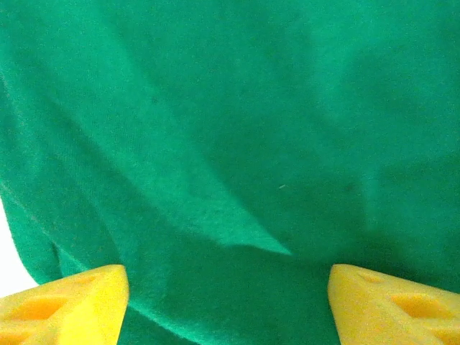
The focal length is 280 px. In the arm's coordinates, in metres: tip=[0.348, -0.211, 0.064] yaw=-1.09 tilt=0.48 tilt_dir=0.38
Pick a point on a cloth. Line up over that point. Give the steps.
Cloth: pixel (226, 149)
Spot straight below the gripper: (226, 269)
Gap right in the image ≈ 0.000 m
Gap up in the image ≈ 0.043 m
Image right, in the arm's axes = (cos(yaw), sin(yaw)) = (cos(-1.09), sin(-1.09)) = (0.462, -0.887)
Image up, in the arm's axes = (-sin(yaw), cos(yaw)) = (0.887, 0.462)
Move = gap right · image right + gap up · image up = 0.000 · (0.462, -0.887) + 0.043 · (0.887, 0.462) = (0.038, 0.020) m
Target = tip + move = (0.348, -0.211) + (0.038, 0.020) = (0.386, -0.191) m
Length of the move = √(0.038² + 0.020²) = 0.043 m
Lined up before the move (within 0.02 m)? 0.043 ≥ 0.02, so no
